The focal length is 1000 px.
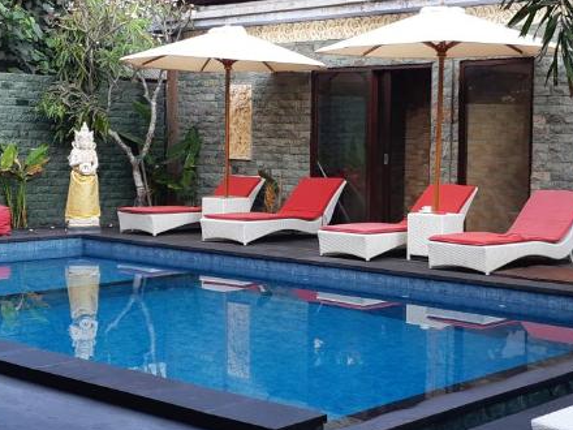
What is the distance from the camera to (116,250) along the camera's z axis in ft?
42.9

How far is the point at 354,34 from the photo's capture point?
1336 centimetres

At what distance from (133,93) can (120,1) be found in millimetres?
1607

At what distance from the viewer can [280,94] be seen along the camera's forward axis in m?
14.5

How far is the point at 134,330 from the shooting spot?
8058 millimetres

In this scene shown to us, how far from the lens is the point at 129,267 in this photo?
12100 mm

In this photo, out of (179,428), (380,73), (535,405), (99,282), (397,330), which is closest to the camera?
(179,428)

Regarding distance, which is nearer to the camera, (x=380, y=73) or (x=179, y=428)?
(x=179, y=428)

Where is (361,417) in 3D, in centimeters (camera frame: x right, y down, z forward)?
(41, 109, 540)

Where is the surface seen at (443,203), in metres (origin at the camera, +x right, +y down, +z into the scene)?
(1.78, -0.13, 11.23)

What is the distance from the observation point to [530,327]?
8.14 meters

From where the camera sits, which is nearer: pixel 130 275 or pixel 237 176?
pixel 130 275

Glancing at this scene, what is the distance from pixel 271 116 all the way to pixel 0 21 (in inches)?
209

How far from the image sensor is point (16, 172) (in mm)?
14489

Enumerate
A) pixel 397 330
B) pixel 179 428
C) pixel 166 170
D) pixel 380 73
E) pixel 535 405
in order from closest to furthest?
pixel 179 428 < pixel 535 405 < pixel 397 330 < pixel 380 73 < pixel 166 170

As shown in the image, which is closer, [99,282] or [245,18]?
[99,282]

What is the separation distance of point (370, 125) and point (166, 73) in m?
4.21

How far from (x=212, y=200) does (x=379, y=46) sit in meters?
3.76

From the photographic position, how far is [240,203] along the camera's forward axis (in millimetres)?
13592

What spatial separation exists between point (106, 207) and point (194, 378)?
9908 mm

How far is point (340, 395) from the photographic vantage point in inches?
234

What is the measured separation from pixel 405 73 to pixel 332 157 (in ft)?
5.05

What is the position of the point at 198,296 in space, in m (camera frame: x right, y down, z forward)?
(-0.85, 0.79, 9.85)
